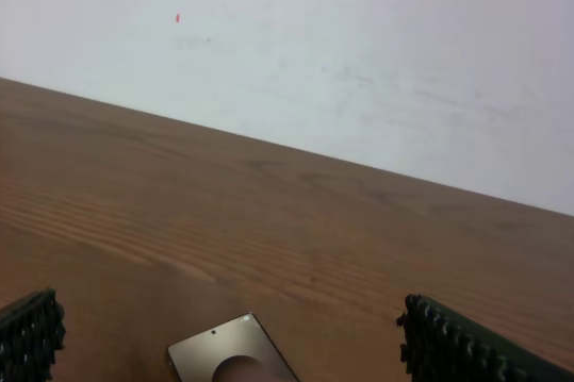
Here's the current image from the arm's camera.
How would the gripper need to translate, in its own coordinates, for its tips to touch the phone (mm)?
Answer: 6 millimeters left, 148 millimeters down and 105 millimeters forward.
